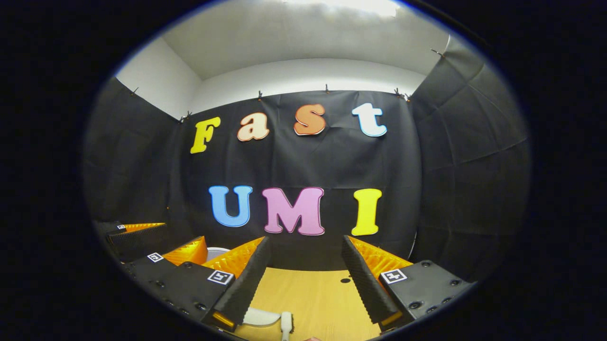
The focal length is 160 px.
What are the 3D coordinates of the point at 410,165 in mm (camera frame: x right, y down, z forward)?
(534, -50, 632)

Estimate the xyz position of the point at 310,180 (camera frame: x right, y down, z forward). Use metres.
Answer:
(0.028, 0.033, 0.677)

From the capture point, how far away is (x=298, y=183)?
680 mm

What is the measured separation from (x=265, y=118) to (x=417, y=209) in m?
0.965

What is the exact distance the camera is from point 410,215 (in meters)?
0.610

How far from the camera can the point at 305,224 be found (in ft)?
2.174

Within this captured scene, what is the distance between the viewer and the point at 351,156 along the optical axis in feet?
2.204

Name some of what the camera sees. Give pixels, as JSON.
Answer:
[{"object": "dustpan", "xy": [260, 316]}]

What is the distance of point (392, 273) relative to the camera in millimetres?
63

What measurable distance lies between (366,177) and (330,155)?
0.209m

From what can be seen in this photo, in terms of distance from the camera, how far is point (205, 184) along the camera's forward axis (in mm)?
729

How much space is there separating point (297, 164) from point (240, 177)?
0.298m

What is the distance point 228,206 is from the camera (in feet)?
2.311

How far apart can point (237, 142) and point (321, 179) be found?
1.586 ft

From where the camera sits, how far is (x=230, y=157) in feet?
2.372
